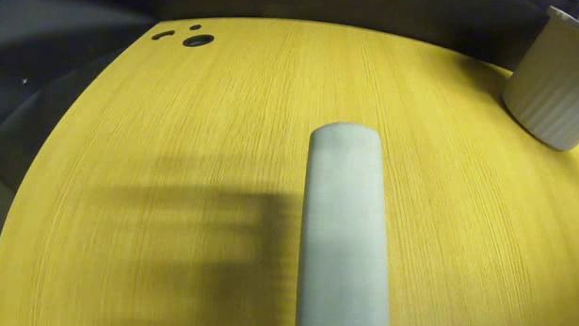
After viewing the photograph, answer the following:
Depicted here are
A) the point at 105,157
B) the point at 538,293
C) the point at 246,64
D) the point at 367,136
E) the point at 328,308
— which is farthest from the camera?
the point at 246,64

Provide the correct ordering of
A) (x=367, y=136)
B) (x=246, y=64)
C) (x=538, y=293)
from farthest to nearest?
(x=246, y=64)
(x=538, y=293)
(x=367, y=136)

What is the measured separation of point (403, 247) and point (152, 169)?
0.843 feet

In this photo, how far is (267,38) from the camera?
0.487 meters

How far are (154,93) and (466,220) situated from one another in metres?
0.416

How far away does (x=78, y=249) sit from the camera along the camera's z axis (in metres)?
0.225

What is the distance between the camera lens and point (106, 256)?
0.730ft

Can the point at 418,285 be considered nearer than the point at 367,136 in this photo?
No

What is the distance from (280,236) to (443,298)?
0.154 m

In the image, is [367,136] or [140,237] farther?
[140,237]

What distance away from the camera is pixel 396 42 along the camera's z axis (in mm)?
521

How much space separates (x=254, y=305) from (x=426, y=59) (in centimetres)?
52.2

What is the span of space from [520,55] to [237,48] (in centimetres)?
57.2

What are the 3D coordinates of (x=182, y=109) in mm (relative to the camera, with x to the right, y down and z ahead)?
(-131, -78, 349)

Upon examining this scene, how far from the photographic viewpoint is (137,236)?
0.238 m

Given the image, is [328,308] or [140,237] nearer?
[328,308]

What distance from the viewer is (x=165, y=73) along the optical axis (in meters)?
0.409

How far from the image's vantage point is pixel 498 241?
0.802 feet

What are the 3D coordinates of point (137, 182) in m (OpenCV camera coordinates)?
(-0.153, 0.014, 0.277)

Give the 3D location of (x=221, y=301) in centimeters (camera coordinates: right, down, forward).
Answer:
(-5.6, 11.5, 20.3)

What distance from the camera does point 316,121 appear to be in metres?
0.342

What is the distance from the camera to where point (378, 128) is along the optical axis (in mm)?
341

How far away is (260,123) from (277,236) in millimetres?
150
